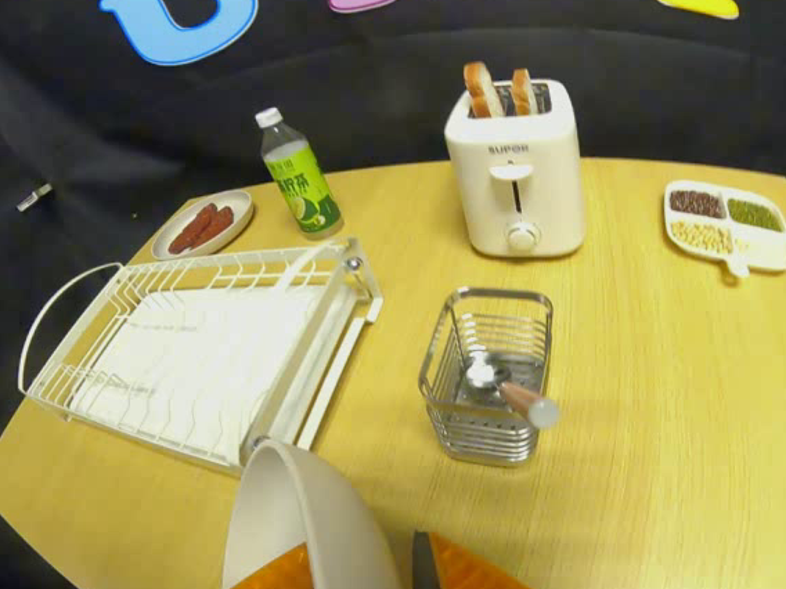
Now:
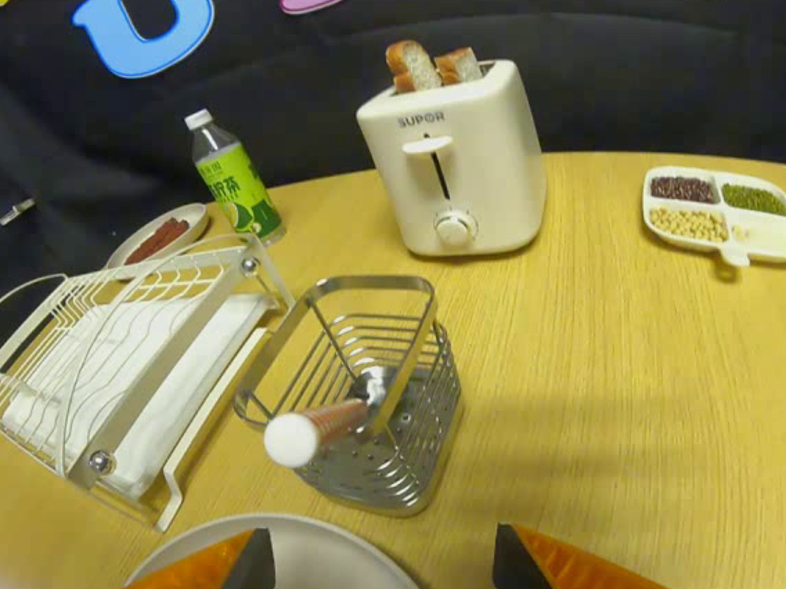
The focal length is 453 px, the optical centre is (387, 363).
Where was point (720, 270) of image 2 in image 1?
[725, 277]
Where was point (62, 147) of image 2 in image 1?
[83, 131]
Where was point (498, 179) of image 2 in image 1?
[561, 198]
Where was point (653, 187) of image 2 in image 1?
[672, 200]
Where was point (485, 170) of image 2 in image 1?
[551, 191]
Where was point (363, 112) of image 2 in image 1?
[451, 134]
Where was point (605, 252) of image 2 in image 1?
[634, 256]
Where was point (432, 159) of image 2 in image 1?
[512, 182]
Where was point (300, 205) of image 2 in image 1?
[349, 195]
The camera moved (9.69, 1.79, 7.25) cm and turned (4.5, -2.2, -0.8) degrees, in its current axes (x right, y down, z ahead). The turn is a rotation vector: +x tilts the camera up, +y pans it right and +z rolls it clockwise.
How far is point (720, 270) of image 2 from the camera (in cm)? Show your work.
Same point in image 1: (725, 277)
Lens distortion: too large to triangulate
Estimated depth ≈ 28.6 cm
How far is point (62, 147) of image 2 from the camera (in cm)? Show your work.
Same point in image 1: (83, 131)
Lens distortion: too large to triangulate
Estimated depth ≈ 73.7 cm
